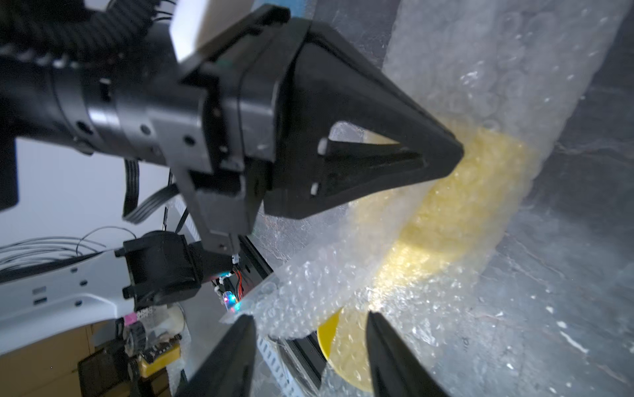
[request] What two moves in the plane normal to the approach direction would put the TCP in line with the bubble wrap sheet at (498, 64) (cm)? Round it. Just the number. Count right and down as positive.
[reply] (7, -9)
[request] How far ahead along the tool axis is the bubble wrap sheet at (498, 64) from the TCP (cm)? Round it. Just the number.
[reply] 4
